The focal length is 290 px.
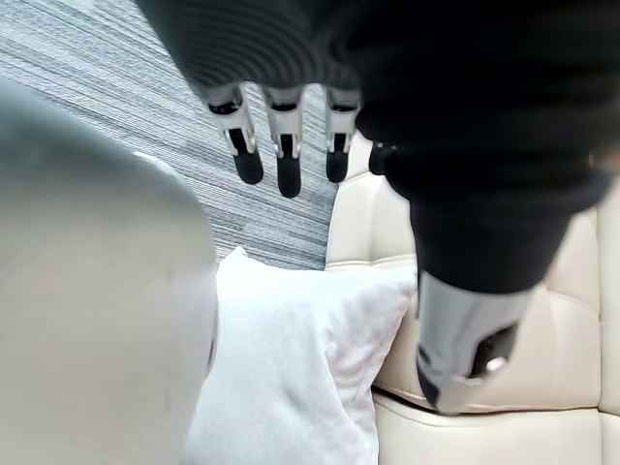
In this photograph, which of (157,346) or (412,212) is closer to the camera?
(412,212)

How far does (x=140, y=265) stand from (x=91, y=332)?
3.5 cm

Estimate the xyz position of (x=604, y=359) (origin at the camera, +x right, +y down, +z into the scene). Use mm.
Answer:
(627, 262, 634)

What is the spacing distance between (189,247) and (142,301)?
1.66 inches

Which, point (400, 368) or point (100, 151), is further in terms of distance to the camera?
point (400, 368)

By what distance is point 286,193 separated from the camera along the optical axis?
186 millimetres

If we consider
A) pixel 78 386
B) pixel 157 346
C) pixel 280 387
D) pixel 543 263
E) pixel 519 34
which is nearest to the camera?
pixel 519 34

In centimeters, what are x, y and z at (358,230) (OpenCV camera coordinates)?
(8.4, -2.0, 59.8)

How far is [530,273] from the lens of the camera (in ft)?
0.209

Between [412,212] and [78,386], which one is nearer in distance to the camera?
[412,212]

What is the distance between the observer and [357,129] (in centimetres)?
6.9

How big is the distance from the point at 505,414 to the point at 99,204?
503 mm

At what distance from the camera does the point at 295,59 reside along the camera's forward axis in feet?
0.228

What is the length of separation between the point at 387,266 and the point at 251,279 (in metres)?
0.228

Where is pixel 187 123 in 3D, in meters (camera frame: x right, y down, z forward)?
(-0.266, -0.238, 0.602)

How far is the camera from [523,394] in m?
0.408

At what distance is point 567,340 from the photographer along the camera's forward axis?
0.503 meters

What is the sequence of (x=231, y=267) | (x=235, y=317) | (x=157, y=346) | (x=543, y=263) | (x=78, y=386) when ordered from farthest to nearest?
(x=231, y=267)
(x=235, y=317)
(x=157, y=346)
(x=78, y=386)
(x=543, y=263)

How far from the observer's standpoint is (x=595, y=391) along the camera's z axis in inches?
22.16

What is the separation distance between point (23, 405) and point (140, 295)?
2.21 inches

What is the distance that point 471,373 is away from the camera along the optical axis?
0.271 ft

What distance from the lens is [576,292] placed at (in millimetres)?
544

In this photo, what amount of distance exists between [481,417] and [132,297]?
0.427m
